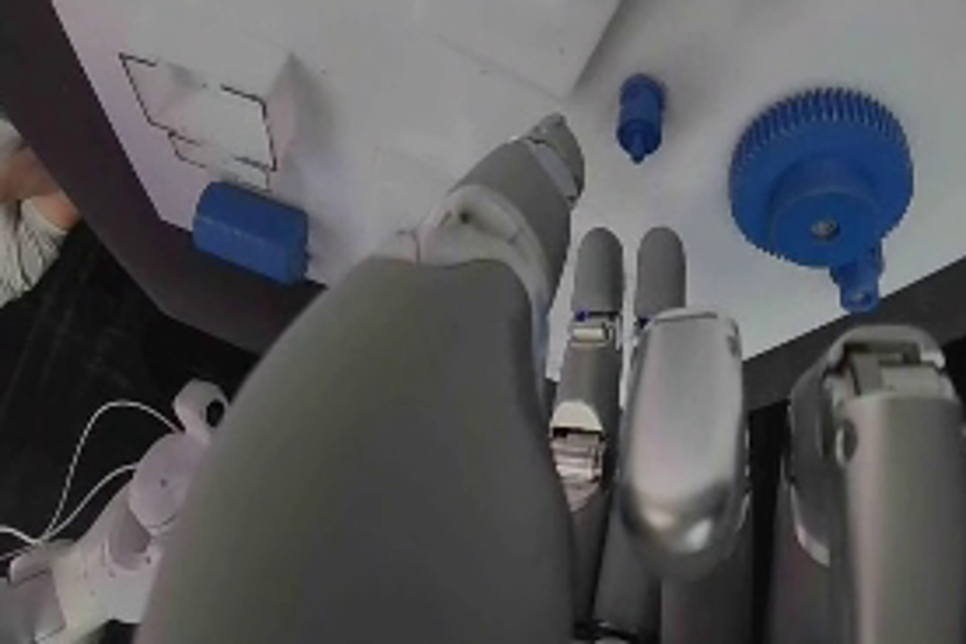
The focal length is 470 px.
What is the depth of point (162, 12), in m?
0.129
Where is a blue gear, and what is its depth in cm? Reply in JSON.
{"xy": [817, 180], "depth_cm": 11.3}
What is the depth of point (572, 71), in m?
0.122
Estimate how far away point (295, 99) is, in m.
0.162
